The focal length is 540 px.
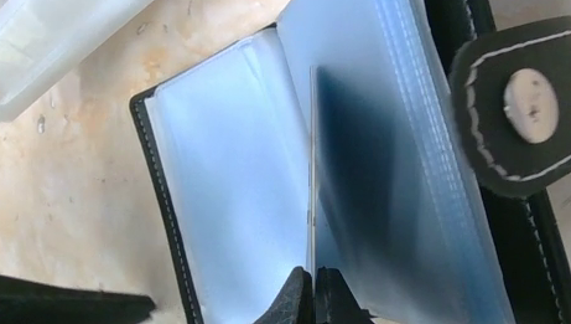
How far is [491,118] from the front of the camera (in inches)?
4.00

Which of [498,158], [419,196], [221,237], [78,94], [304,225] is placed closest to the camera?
[498,158]

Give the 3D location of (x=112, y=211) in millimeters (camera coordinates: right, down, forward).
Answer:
(-78, 23, 251)

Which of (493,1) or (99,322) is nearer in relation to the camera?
(493,1)

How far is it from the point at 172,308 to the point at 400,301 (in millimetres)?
129

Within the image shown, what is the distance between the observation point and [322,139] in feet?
0.54

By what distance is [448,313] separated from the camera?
0.409 ft

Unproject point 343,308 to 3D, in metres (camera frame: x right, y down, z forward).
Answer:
(0.012, 0.030, 0.107)

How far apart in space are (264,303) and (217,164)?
52 millimetres

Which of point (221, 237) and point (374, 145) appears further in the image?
point (221, 237)

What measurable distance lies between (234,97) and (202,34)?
3.5cm

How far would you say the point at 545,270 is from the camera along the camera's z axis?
0.358 feet

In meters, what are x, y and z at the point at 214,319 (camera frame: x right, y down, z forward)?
(-0.026, 0.059, 0.198)

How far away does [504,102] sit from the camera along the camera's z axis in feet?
0.34

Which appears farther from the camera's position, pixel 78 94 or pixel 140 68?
pixel 78 94

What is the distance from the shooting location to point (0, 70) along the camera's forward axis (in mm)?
213

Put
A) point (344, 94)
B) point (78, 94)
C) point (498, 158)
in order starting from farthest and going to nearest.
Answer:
point (78, 94), point (344, 94), point (498, 158)

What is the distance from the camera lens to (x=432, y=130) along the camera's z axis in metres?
0.12

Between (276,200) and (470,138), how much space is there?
3.52 inches

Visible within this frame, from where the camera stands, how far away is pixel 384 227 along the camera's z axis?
5.58 inches

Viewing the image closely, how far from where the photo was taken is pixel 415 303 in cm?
13.6

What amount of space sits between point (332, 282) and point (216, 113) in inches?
3.36

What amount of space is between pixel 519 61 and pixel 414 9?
26 millimetres
